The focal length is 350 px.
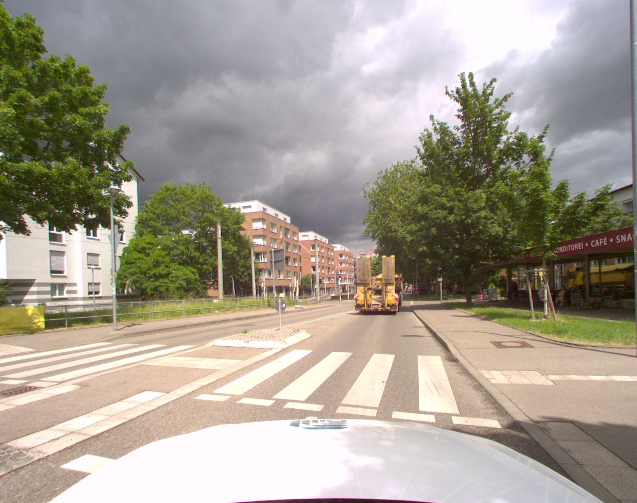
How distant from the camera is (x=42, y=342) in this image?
10371 millimetres

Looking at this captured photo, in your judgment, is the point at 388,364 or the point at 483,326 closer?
the point at 388,364

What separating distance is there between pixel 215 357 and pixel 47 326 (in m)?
9.59

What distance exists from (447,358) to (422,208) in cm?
1501

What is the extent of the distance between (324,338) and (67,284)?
29.5 m

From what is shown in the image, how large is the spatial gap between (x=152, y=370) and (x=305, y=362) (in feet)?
10.0

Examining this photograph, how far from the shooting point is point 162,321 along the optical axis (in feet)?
52.4

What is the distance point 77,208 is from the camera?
13.6 metres

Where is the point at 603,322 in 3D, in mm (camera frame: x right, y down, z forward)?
(9158, 2276, 11158)

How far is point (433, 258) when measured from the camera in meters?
23.3

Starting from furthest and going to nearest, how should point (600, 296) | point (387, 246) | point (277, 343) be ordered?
point (387, 246), point (600, 296), point (277, 343)

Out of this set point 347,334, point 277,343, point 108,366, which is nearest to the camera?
point 108,366

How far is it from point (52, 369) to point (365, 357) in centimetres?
667

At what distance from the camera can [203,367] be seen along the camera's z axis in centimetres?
674

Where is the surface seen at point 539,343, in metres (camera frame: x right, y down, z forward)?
(5.30, 2.19, 8.25)

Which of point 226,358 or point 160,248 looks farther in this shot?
point 160,248

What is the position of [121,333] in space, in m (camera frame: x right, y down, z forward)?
(-7.01, 2.88, 12.01)

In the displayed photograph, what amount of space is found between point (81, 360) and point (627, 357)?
37.8 feet

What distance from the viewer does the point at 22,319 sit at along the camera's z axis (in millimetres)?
11537

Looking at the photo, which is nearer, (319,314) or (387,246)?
(319,314)

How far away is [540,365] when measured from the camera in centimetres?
637

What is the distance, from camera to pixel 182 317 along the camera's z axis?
18.3m

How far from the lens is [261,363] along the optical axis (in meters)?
7.18
